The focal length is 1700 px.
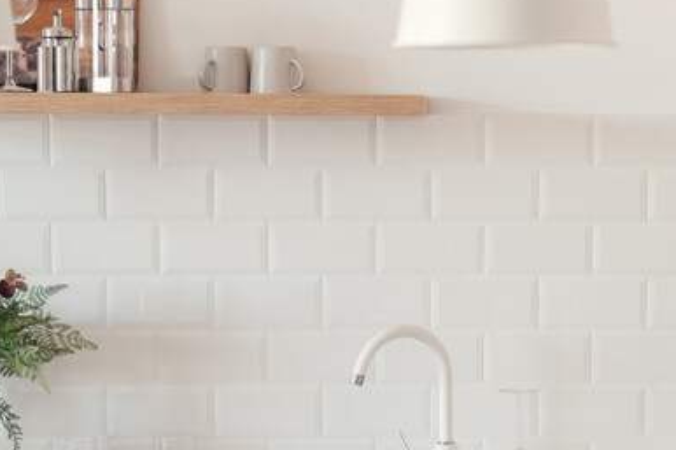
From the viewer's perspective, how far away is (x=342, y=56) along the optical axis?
11.7ft

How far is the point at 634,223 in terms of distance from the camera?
3488 millimetres

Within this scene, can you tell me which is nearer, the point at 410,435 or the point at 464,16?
the point at 464,16

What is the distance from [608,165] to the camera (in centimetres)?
349

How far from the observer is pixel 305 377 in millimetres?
3562

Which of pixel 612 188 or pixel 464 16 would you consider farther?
pixel 612 188

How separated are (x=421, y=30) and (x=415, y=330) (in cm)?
176

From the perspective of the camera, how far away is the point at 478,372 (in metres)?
3.53

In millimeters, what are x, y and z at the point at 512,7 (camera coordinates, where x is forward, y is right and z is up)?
(1556, 160, 199)

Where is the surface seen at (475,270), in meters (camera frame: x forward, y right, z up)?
(3.53, 0.29, -0.09)

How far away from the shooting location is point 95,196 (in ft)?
11.8

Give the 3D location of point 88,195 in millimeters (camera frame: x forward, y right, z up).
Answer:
(3586, -514, 60)

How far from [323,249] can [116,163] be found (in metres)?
0.46

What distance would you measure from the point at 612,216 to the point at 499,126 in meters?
0.30

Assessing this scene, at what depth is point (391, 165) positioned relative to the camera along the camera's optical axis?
3536 millimetres

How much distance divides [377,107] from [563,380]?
71 cm

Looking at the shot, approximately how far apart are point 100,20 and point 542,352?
3.68 ft

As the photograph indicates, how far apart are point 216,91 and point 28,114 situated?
393mm

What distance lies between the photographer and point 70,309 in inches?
142

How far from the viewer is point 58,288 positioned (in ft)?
11.5
